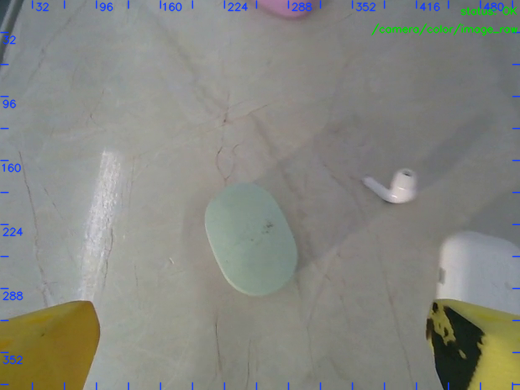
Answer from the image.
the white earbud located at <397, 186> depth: 19.7 centimetres.
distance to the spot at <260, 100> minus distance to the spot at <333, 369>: 4.7 centimetres.
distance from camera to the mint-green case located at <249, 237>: 18.1 centimetres.
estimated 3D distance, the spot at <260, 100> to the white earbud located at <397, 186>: 10.3 centimetres.
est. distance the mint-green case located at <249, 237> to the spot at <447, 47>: 21.2 centimetres.
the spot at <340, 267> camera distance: 19.1 centimetres.
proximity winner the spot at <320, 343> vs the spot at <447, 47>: The spot at <320, 343>.
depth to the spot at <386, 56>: 24.2 centimetres.
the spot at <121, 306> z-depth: 17.5 centimetres.
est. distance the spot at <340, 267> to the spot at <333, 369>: 5.3 centimetres.
